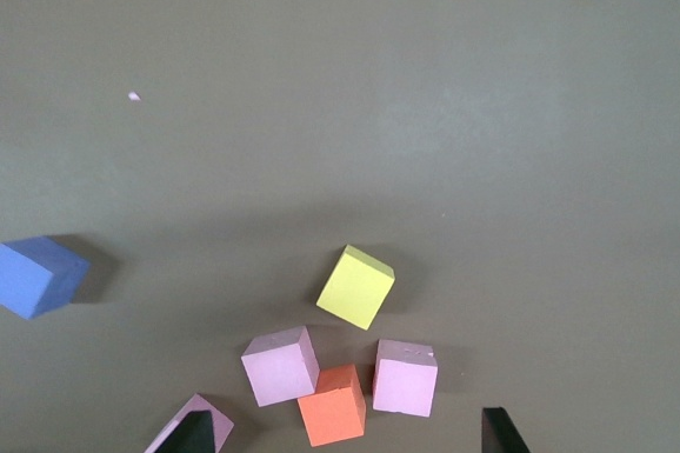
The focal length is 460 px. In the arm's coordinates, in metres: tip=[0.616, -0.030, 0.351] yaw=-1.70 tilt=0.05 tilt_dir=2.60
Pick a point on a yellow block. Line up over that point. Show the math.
Yellow block: pixel (357, 288)
Spot straight below the gripper: (373, 249)
Error right in the picture ~ -0.015 m
Error up in the picture ~ -0.030 m
Picture right, in the arm's axes = (cos(yaw), sin(yaw)) = (cos(-1.70), sin(-1.70)) = (-0.129, -0.992)
Picture up, in the arm's axes = (-sin(yaw), cos(yaw)) = (0.992, -0.129)
Move = error right * picture right + error up * picture up = -0.015 * (-0.129, -0.992) + (-0.030) * (0.992, -0.129) = (-0.028, 0.019) m
New position = tip + move = (0.616, -0.030) + (-0.028, 0.019) = (0.588, -0.011) m
Length of the move = sqrt((-0.028)**2 + 0.019**2) = 0.034 m
Lined up already (within 0.02 m)? 0.034 >= 0.02, so no
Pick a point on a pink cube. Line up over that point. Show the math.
Pink cube: pixel (406, 365)
Spot straight below the gripper: (373, 249)
Error right in the picture ~ 0.035 m
Error up in the picture ~ -0.113 m
Picture right, in the arm's axes = (cos(yaw), sin(yaw)) = (cos(-1.70), sin(-1.70)) = (-0.129, -0.992)
Picture up, in the arm's axes = (-sin(yaw), cos(yaw)) = (0.992, -0.129)
Move = error right * picture right + error up * picture up = 0.035 * (-0.129, -0.992) + (-0.113) * (0.992, -0.129) = (-0.117, -0.020) m
New position = tip + move = (0.616, -0.030) + (-0.117, -0.020) = (0.499, -0.050) m
Length of the move = sqrt((-0.117)**2 + (-0.020)**2) = 0.119 m
Lined up already (within 0.02 m)? 0.119 >= 0.02, so no
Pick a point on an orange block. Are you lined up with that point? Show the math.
Orange block: pixel (333, 412)
Spot straight below the gripper: (373, 249)
Error right in the picture ~ -0.043 m
Error up in the picture ~ -0.166 m
Picture right, in the arm's axes = (cos(yaw), sin(yaw)) = (cos(-1.70), sin(-1.70)) = (-0.129, -0.992)
Picture up, in the arm's axes = (-sin(yaw), cos(yaw)) = (0.992, -0.129)
Move = error right * picture right + error up * picture up = -0.043 * (-0.129, -0.992) + (-0.166) * (0.992, -0.129) = (-0.159, 0.064) m
New position = tip + move = (0.616, -0.030) + (-0.159, 0.064) = (0.457, 0.034) m
Length of the move = sqrt((-0.159)**2 + 0.064**2) = 0.171 m
Lined up (within 0.02 m)? 0.171 >= 0.02, so no
